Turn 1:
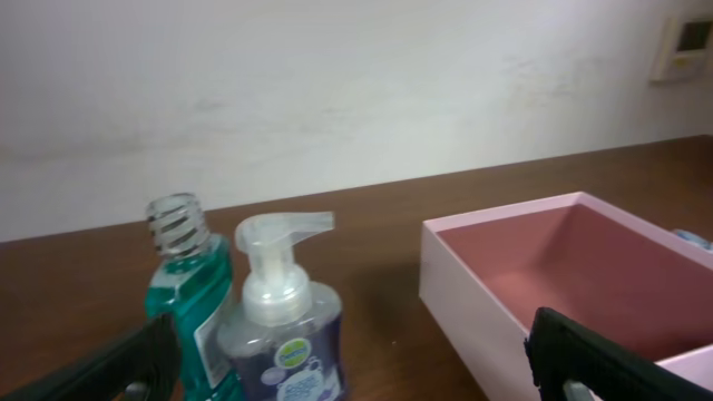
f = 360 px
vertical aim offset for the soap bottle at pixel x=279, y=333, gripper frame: 9.7 centimeters down.
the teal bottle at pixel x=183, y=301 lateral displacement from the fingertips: 10.5 centimeters left.
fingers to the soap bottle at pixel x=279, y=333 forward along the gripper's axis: 9.1 centimeters.
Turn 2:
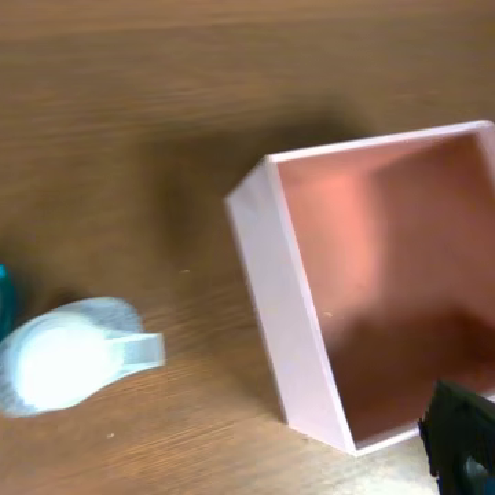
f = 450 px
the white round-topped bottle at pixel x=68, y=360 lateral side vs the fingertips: Left.
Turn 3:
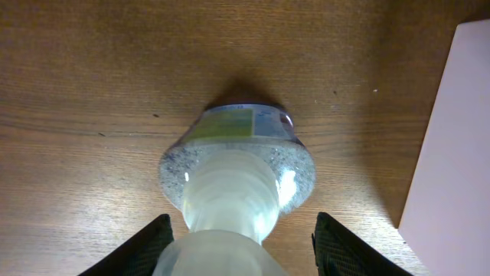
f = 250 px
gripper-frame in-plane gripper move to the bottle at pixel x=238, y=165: 0.3 centimeters left, 0.7 centimeters up.
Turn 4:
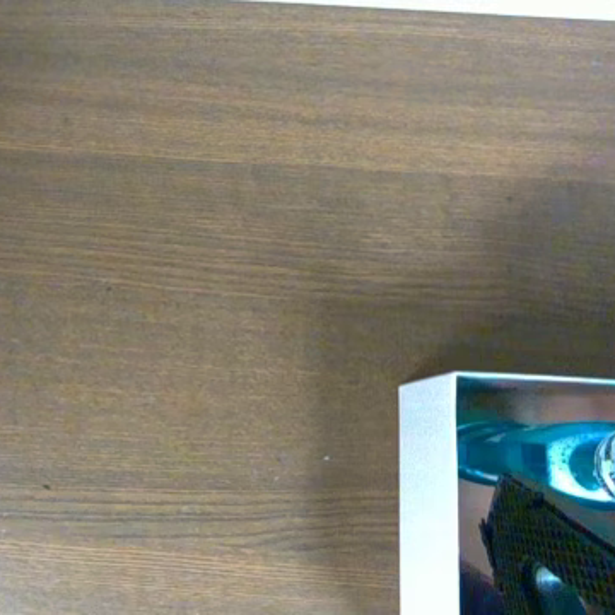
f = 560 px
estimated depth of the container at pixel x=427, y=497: 31.8 centimeters.
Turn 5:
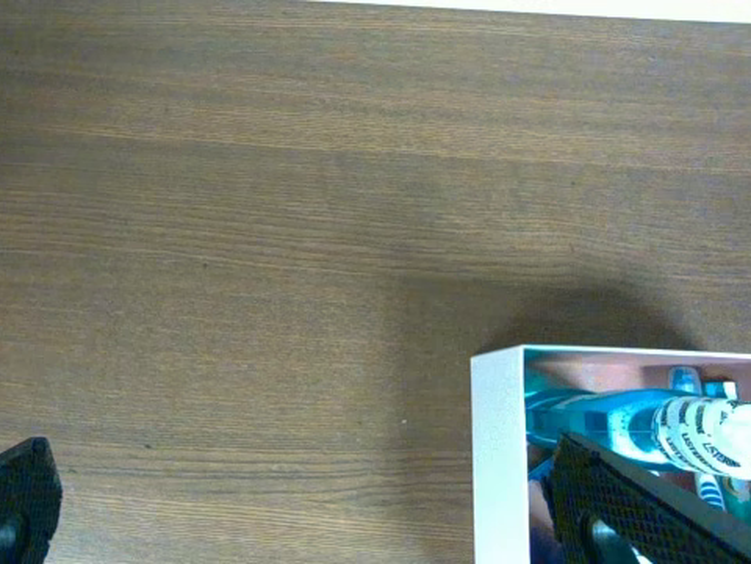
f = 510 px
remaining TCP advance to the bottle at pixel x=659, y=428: 10.9 centimeters.
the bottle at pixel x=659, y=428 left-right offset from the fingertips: 16.3 centimeters right.
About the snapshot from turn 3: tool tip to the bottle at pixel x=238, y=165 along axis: 3.3 centimeters.
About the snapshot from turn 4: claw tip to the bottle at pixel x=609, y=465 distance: 21.5 centimeters.
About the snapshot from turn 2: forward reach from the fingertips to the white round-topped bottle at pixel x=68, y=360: 6.2 centimeters.
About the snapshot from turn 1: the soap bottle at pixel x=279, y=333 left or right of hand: Left.
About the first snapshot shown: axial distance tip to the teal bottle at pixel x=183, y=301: 9.9 centimeters.
